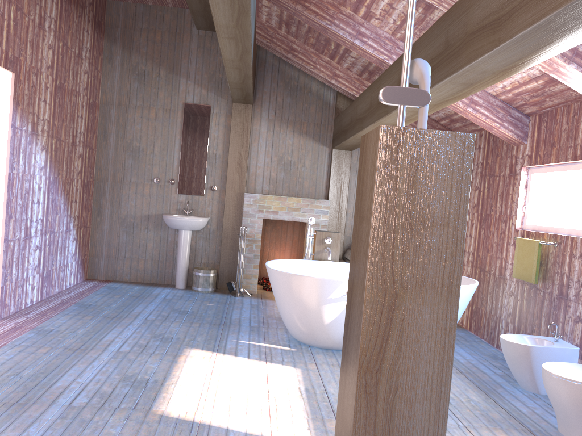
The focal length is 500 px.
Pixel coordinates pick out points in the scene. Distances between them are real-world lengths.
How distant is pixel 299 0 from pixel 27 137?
278cm

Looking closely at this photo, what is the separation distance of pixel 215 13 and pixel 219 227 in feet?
12.1

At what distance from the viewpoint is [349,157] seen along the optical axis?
22.0ft

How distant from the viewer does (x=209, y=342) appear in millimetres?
4275

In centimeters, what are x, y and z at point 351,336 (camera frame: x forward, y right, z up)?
(146, 18, -34)

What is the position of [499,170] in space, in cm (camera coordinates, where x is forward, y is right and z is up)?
(513, 213, 49)

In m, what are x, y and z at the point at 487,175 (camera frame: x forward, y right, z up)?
(5.39, 2.11, 0.46)

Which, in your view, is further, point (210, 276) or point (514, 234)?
point (210, 276)

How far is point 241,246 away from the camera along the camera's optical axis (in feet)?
21.5

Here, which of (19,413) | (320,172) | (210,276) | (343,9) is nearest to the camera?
(19,413)

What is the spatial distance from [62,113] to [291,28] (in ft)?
8.80

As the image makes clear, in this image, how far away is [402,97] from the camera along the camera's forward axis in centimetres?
159

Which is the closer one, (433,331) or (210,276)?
(433,331)

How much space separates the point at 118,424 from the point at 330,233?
312cm

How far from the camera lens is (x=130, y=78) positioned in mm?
6561

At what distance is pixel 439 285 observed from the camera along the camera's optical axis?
1340 mm

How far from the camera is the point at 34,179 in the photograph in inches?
192

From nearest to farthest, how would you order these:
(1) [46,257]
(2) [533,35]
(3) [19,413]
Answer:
(2) [533,35] < (3) [19,413] < (1) [46,257]

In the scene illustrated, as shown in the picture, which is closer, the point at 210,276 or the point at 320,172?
the point at 210,276

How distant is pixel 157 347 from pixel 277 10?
3.67 metres

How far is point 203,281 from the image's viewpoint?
6.33 m

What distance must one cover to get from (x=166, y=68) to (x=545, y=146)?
4.63m

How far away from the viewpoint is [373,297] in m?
1.33
